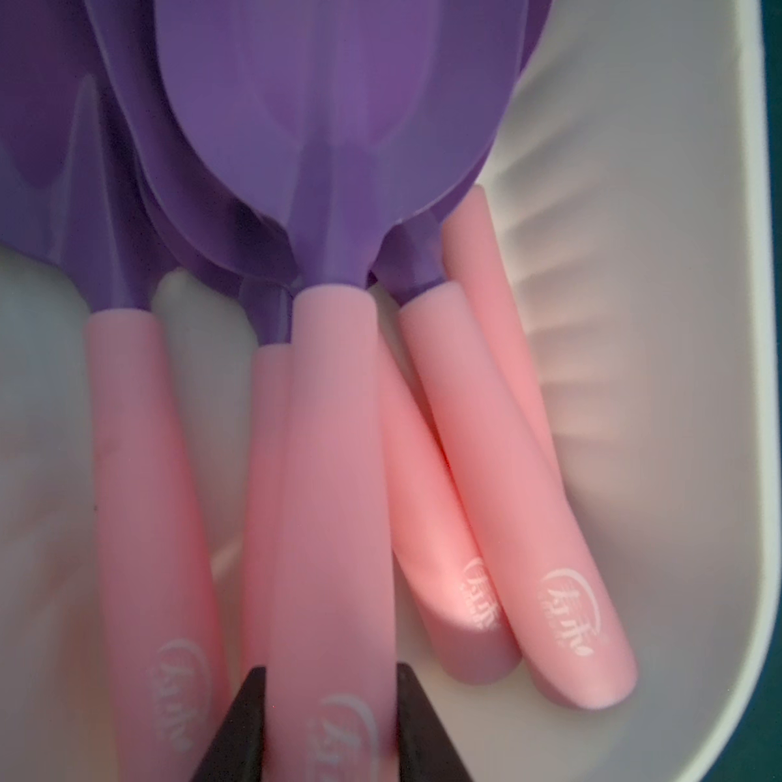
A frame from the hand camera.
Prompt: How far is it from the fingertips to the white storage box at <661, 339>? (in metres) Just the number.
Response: 0.099

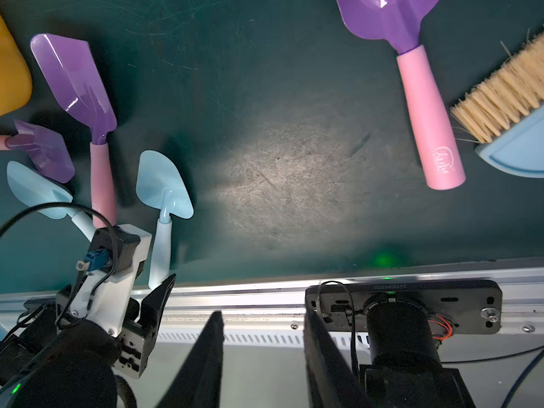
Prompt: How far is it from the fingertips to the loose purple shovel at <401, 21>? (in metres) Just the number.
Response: 0.199

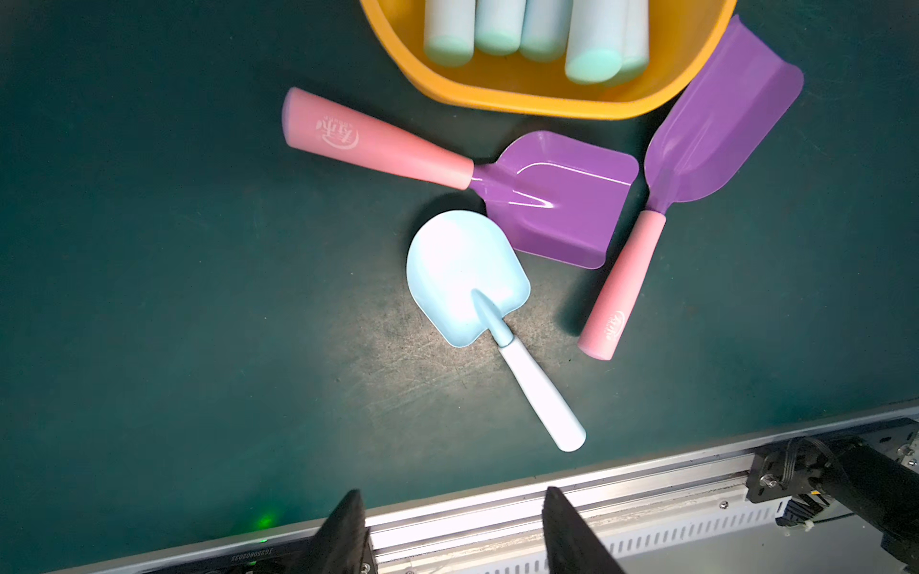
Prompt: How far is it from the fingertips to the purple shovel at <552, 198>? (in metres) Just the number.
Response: 0.174

